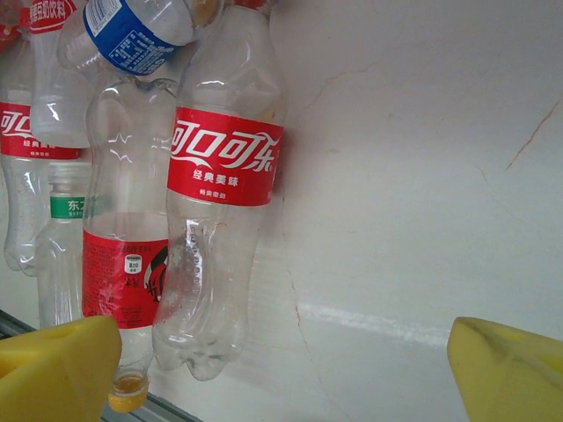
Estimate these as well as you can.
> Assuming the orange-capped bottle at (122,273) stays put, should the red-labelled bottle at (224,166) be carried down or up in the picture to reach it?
Down.
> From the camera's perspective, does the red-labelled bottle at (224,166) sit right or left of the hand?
Left.
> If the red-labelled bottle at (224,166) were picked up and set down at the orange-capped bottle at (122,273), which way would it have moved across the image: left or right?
Left.
